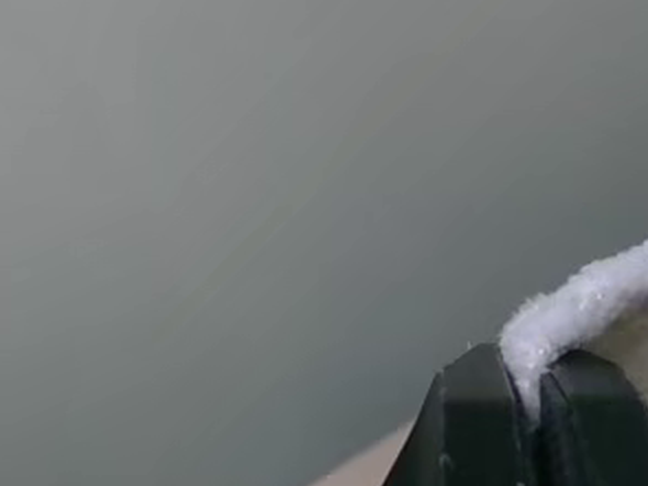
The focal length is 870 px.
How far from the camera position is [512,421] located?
0.074m

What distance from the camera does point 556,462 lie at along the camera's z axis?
0.072 metres

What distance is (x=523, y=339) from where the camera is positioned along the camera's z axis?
0.088m

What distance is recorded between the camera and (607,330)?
3.46 inches

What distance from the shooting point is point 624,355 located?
0.295ft

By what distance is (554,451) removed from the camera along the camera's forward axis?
7.3cm

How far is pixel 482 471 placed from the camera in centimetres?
6.8
